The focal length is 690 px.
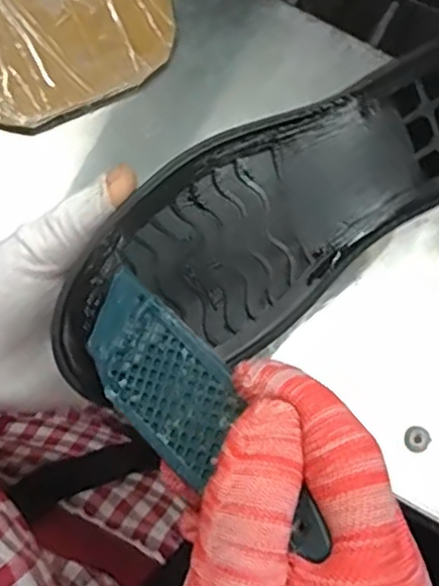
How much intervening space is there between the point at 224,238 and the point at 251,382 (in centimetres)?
8.3

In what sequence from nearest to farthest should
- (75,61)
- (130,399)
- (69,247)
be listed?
(130,399) → (69,247) → (75,61)

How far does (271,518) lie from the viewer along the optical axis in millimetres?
179

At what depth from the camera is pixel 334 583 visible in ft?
0.571

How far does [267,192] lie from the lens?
272mm

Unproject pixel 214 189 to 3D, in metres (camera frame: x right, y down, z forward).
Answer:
(-0.002, -0.040, 0.267)

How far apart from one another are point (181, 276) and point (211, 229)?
2.2 centimetres

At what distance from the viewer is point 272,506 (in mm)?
179

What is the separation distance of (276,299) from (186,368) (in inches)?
2.49

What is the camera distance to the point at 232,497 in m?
0.182

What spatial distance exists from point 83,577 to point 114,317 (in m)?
0.182

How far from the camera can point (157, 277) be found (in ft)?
0.875

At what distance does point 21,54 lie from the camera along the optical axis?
0.423m

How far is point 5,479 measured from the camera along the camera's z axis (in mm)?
386

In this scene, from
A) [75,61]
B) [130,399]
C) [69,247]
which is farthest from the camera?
[75,61]

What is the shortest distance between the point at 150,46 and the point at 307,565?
338 millimetres

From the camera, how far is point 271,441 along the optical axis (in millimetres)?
187

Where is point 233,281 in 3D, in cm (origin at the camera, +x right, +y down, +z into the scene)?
(0.5, -0.5, 27.4)

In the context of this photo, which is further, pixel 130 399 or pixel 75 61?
pixel 75 61

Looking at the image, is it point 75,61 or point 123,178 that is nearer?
point 123,178

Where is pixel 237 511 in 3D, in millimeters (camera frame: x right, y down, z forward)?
(5, 56, 179)

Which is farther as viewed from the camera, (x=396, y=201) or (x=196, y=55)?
(x=196, y=55)

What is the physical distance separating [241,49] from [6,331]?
10.14 inches
